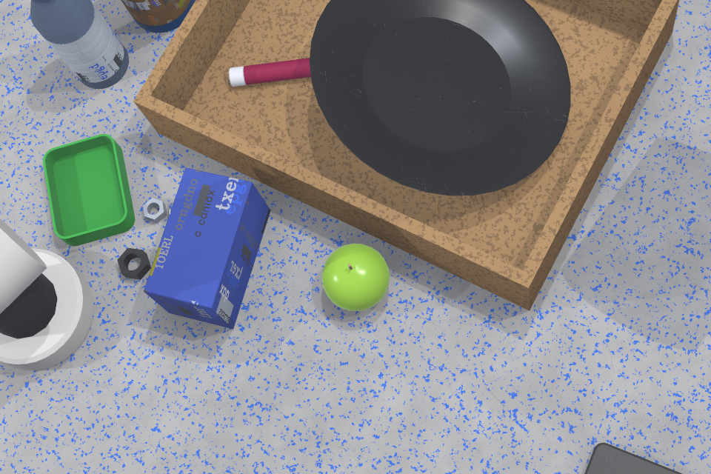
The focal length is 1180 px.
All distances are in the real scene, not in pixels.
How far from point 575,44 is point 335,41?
0.752 feet

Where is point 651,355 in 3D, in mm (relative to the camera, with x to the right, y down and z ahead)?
(255, 102, 1019)

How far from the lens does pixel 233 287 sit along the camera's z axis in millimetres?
1056

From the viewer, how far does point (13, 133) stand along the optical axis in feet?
3.87

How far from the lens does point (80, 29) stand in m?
1.08

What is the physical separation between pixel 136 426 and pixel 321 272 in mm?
217

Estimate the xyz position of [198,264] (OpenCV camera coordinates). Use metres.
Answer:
(-0.136, 0.023, 1.025)

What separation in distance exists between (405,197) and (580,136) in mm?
170

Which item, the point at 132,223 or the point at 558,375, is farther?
the point at 132,223

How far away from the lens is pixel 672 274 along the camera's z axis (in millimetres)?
1038

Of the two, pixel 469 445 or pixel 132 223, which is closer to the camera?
pixel 469 445

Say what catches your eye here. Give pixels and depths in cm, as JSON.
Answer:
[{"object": "nut", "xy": [152, 204], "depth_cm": 112.7}]

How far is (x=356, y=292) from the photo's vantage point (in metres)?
1.02

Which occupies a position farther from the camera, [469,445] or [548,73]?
[548,73]

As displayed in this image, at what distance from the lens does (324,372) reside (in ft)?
3.47

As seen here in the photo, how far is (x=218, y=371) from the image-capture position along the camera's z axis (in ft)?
3.52

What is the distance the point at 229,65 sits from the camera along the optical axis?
1.17 meters

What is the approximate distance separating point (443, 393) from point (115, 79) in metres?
0.45
